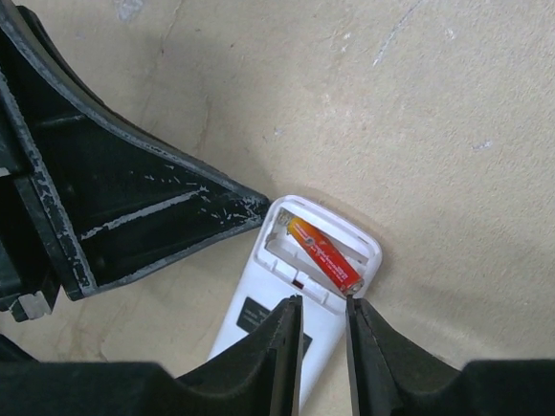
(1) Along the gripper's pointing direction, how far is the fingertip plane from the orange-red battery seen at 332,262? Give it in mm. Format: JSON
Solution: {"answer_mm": 25}
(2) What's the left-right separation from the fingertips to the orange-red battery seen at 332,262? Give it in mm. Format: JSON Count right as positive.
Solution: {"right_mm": 3}
